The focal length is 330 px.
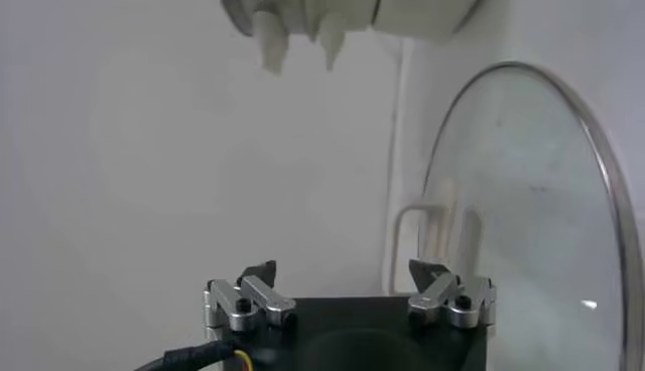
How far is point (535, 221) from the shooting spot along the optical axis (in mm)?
194

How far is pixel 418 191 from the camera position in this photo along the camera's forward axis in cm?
44.5

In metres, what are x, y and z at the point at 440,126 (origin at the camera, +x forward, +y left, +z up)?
(0.370, -0.129, 0.069)

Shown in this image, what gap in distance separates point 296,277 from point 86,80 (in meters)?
0.571

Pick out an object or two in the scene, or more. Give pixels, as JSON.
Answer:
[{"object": "glass lid", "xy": [534, 203]}]

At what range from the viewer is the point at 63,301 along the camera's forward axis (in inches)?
28.17

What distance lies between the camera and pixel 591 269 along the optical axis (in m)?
0.153

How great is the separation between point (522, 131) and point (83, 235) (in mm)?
808

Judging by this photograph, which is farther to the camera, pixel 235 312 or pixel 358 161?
pixel 358 161

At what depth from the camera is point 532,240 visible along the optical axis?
19.5 cm

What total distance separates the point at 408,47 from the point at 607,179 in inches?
18.45

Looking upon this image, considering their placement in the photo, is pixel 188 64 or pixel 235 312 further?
pixel 188 64

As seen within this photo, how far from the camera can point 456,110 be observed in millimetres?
312

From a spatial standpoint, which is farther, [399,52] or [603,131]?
[399,52]

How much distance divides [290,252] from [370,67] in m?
0.400

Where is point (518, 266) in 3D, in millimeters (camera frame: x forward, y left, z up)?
(208, -122, -49)

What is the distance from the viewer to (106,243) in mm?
694

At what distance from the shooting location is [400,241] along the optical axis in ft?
1.763
